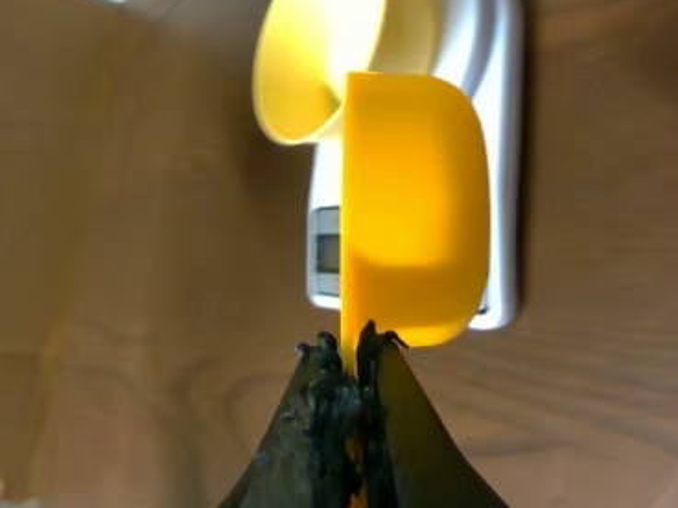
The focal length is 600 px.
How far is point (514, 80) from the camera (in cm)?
29.0
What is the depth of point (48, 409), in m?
0.899
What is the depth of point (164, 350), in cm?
59.3
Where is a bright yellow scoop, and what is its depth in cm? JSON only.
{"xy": [415, 238], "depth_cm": 10.7}
